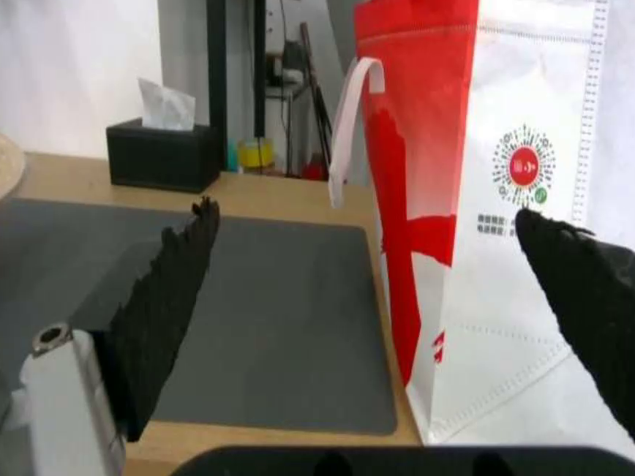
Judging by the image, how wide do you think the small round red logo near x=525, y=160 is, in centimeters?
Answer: 2.1cm
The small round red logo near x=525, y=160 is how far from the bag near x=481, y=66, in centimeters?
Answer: 6.1cm
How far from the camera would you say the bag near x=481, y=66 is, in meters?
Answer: 0.253m
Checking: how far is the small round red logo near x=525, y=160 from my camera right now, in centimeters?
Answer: 25.9cm
